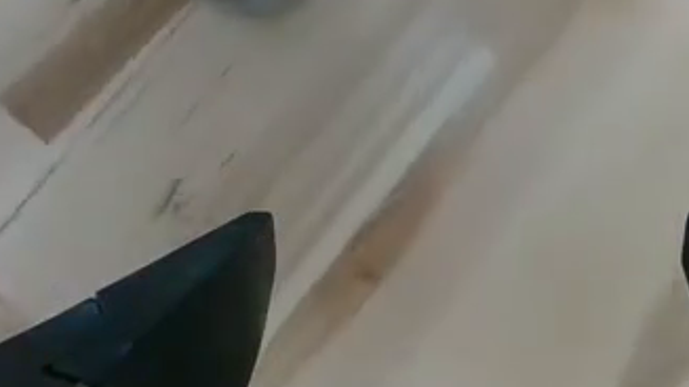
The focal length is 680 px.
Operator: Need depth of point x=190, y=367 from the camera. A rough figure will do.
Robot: Close to 8 cm.
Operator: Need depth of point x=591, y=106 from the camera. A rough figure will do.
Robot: Close to 23 cm.
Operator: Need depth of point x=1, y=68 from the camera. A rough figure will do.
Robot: Close to 21 cm.
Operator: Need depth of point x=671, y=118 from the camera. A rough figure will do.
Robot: Close to 23 cm.
